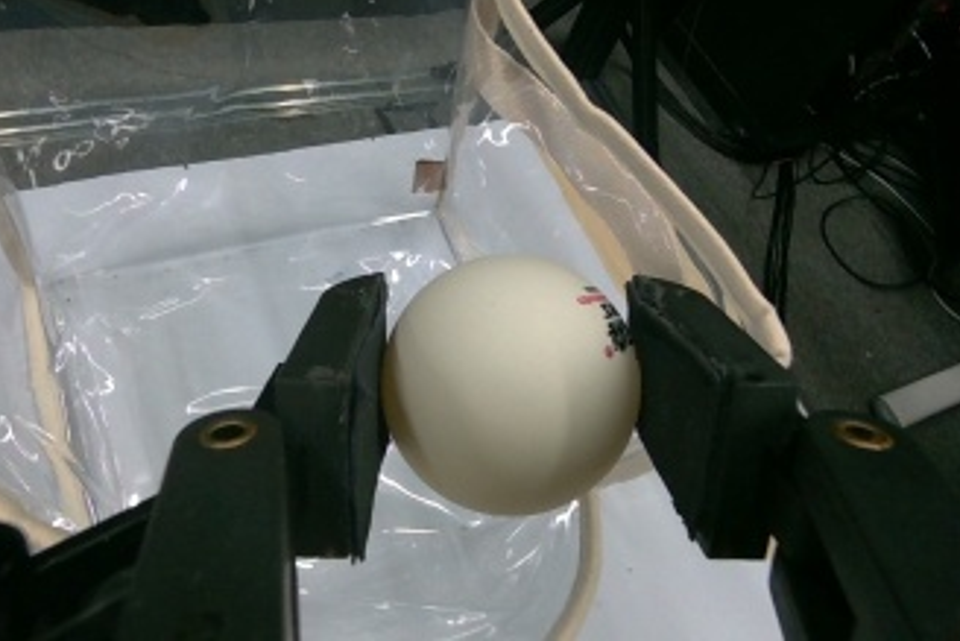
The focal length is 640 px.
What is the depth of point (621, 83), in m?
1.516
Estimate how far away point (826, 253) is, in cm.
142.7
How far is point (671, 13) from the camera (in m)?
1.362
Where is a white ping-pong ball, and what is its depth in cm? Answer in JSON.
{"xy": [510, 384], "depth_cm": 8.8}
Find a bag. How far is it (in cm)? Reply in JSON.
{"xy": [200, 276], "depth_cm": 36.5}
